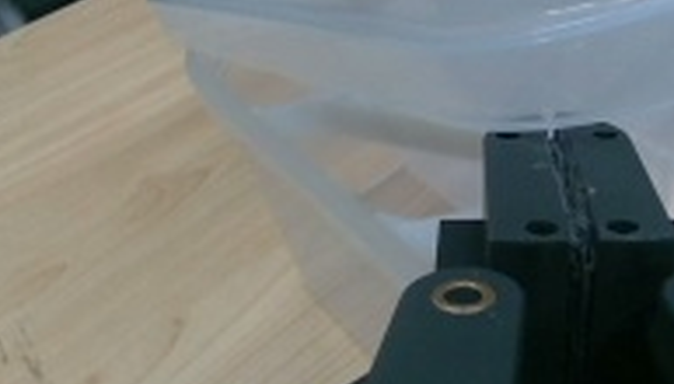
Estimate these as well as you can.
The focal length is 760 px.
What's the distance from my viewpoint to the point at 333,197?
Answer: Around 0.184 meters.
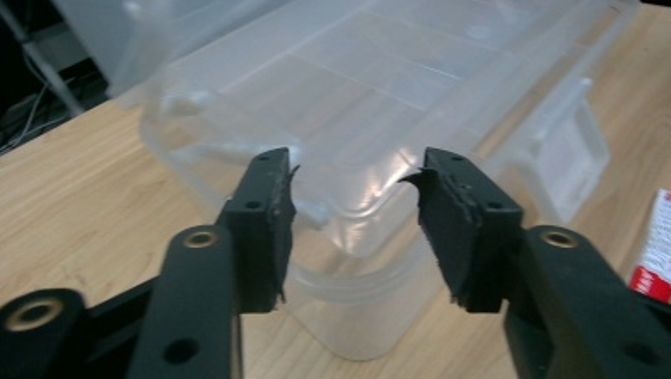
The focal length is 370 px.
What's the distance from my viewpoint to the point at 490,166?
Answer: Around 0.181 meters.
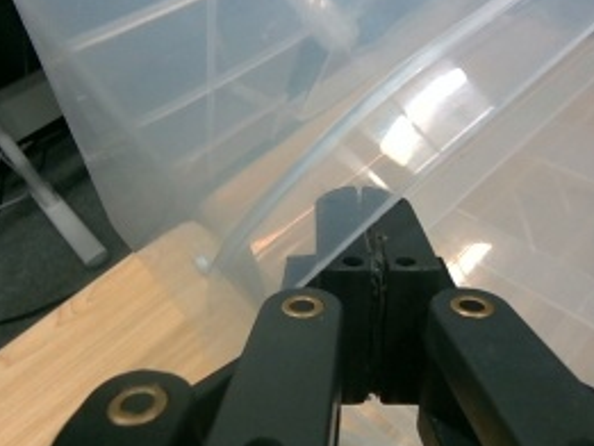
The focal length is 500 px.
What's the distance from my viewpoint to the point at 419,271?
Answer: Around 0.085 meters.
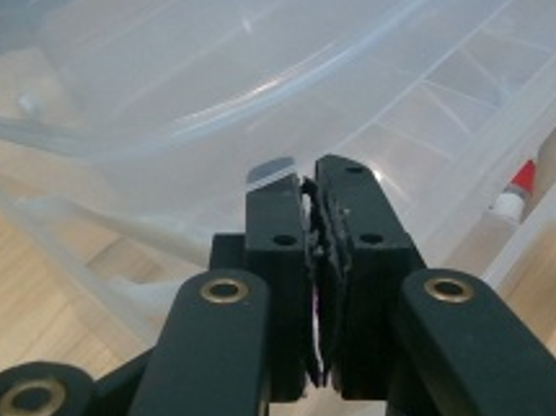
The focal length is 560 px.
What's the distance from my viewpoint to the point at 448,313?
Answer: Around 0.071 meters.
